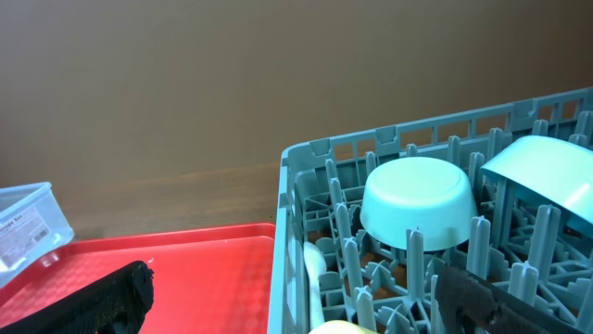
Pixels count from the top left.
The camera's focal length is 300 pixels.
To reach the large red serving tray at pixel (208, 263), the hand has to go left.
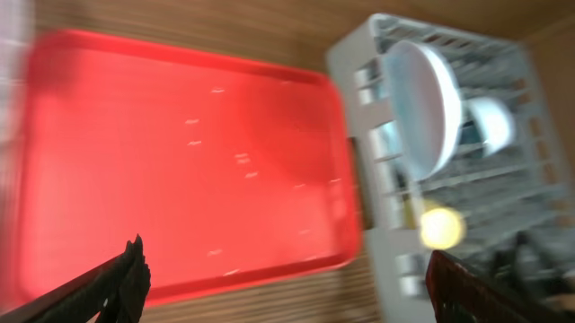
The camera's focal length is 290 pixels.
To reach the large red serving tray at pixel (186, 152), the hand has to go left.
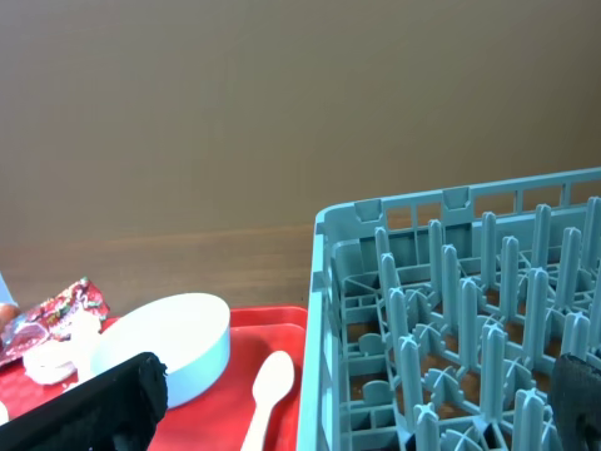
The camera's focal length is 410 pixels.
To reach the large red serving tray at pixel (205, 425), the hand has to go left.
